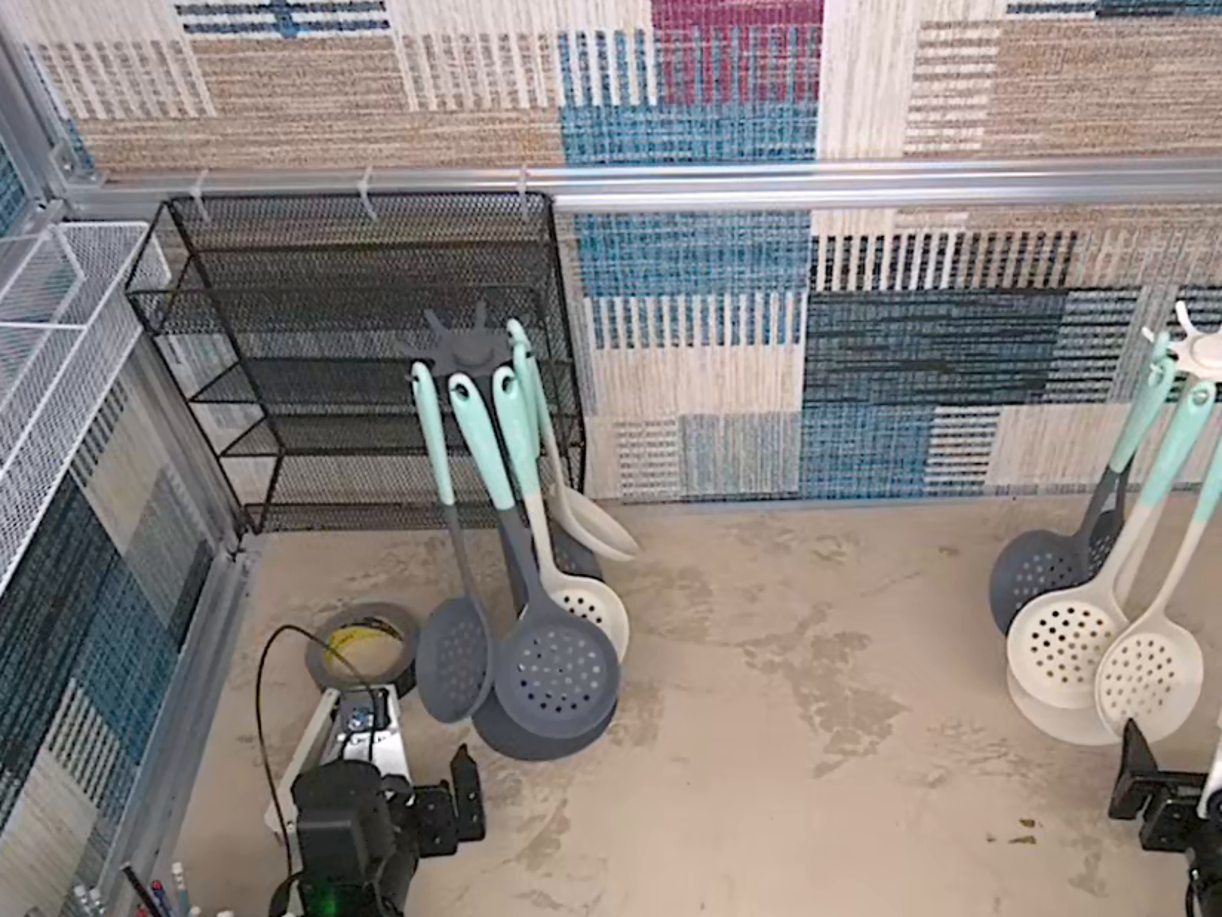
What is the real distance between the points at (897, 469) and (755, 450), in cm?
16.0
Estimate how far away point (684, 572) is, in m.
1.171
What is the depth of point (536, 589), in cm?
88.2
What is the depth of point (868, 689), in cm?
108.3
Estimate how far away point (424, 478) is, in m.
0.793
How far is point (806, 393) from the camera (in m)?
1.163
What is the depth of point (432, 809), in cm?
85.9
